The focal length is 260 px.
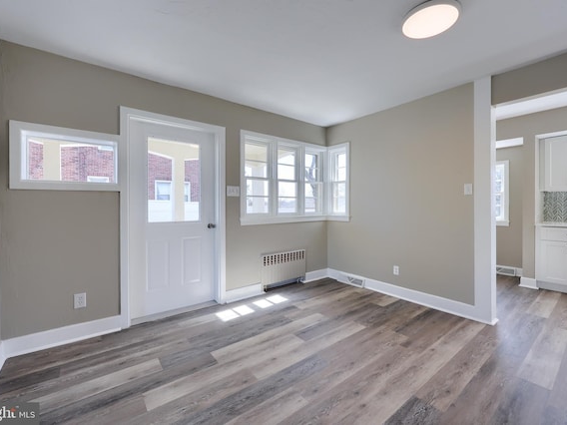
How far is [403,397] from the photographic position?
174 centimetres

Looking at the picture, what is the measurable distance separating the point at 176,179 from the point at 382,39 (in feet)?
8.24

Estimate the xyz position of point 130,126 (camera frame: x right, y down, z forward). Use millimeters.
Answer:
(-1603, -907, 2817)

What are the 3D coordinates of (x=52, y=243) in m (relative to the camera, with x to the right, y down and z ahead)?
(-2.04, 0.28, 2.39)

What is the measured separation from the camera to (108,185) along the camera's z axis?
2.63m

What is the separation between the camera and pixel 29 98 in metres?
2.30

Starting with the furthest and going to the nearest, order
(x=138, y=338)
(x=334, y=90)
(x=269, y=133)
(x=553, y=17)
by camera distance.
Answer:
(x=269, y=133) > (x=334, y=90) > (x=138, y=338) > (x=553, y=17)

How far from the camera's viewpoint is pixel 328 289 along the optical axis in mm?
3913

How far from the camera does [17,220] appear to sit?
7.40 ft

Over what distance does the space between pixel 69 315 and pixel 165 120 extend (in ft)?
6.98

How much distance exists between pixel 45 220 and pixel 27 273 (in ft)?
1.51

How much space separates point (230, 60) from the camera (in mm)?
2473

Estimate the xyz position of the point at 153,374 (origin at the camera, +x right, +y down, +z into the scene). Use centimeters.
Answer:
(-98, 122, 202)

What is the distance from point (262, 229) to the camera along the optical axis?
3825 mm

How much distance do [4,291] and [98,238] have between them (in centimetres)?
73

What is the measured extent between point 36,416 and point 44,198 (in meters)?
1.65

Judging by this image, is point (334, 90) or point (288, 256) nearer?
point (334, 90)

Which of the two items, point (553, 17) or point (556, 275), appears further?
point (556, 275)

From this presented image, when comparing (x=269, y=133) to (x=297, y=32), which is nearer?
(x=297, y=32)

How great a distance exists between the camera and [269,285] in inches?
155

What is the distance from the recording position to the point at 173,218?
3.14 m

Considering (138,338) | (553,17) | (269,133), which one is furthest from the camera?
(269,133)

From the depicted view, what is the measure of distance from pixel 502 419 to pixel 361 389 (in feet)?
2.64
